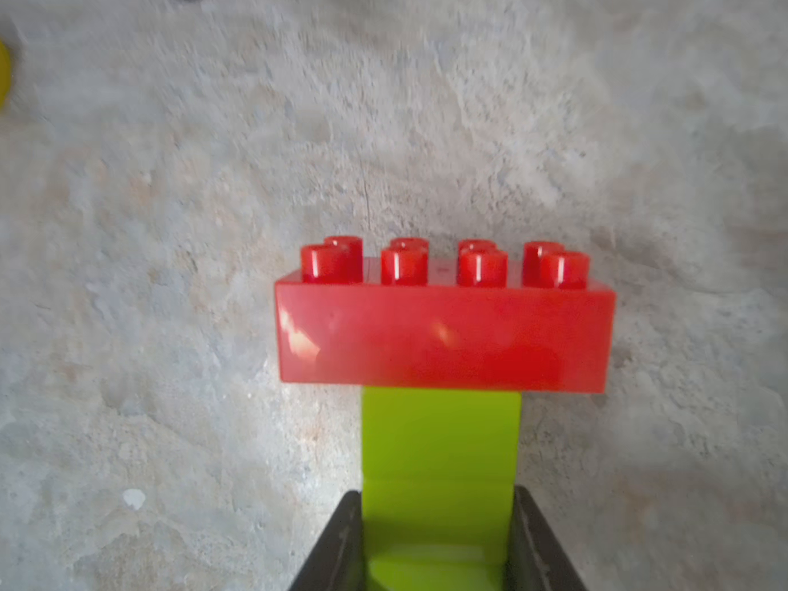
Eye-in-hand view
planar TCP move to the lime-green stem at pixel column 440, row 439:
right 0.1 inches / up 1.0 inches
